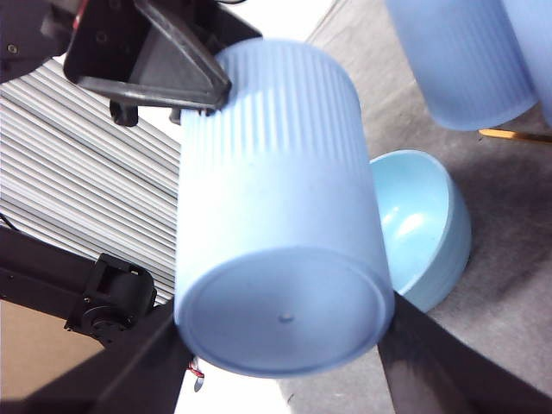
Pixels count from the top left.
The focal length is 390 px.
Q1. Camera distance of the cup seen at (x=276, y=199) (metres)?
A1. 0.087 metres

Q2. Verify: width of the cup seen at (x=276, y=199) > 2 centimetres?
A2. yes

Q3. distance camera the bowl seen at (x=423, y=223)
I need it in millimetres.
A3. 277 millimetres

